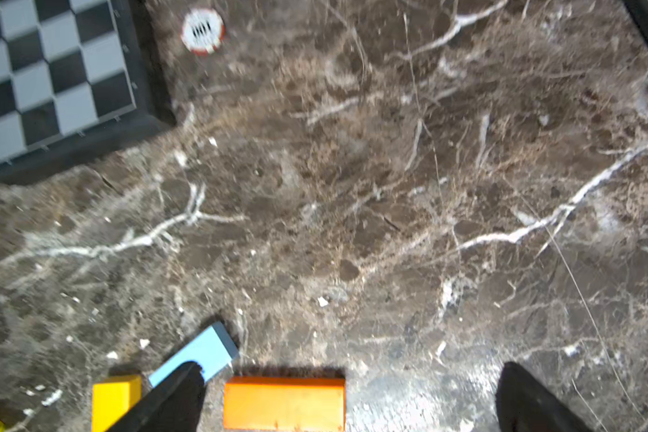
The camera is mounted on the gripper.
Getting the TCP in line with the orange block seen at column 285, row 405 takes 0.047 m to the left and 0.144 m down.
